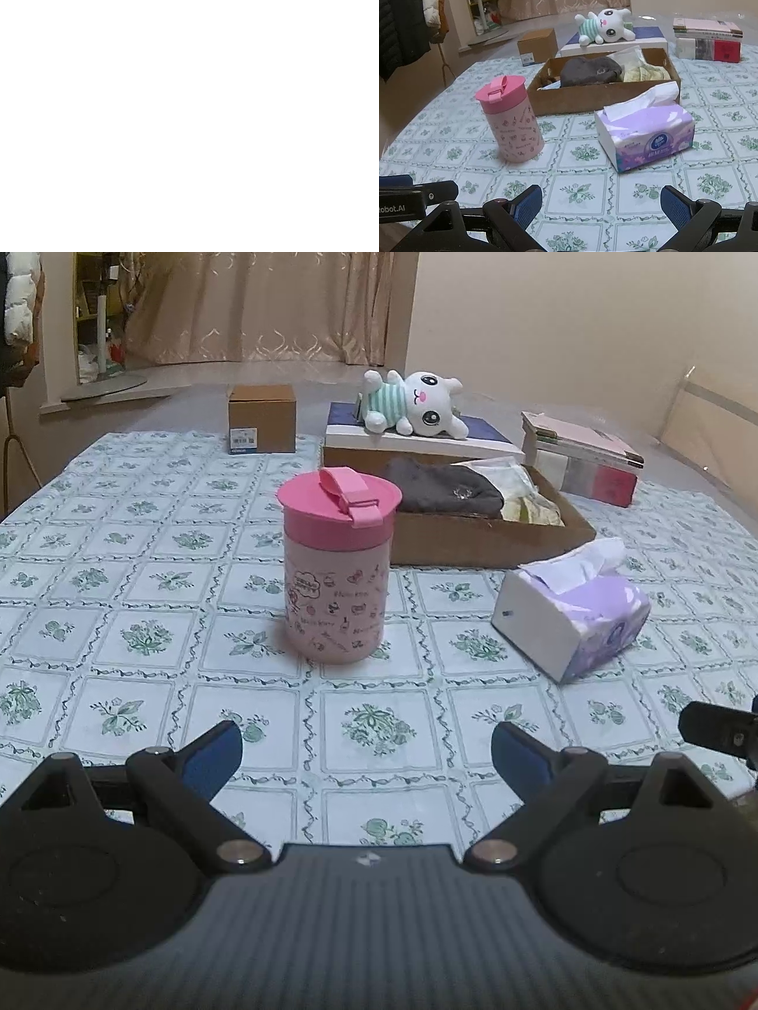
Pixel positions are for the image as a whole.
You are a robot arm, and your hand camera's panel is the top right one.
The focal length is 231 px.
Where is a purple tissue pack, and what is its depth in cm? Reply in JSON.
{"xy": [645, 133], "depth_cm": 31.1}
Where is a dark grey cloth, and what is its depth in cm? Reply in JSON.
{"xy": [590, 70], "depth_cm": 50.2}
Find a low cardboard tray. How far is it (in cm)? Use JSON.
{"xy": [596, 99], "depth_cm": 47.1}
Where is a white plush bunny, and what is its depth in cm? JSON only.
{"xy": [606, 26], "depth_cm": 67.0}
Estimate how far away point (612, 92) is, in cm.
45.6
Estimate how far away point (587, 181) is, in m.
0.336
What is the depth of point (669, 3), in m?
1.315
